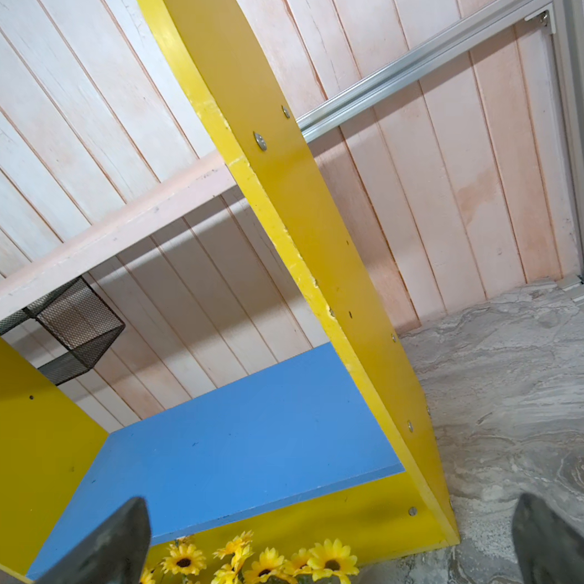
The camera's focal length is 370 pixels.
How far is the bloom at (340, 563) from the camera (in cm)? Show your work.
True size ≈ 3.7 cm
Edges: (310, 555), (358, 569)
Apparent size = √((358 - 310)² + (569 - 555)²) = 50 px
Depth = focal length × true size / apparent size = 370 × 3.7 / 50 = 27.4 cm
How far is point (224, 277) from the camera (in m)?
0.658
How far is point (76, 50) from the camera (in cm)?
49.7
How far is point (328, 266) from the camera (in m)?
0.279
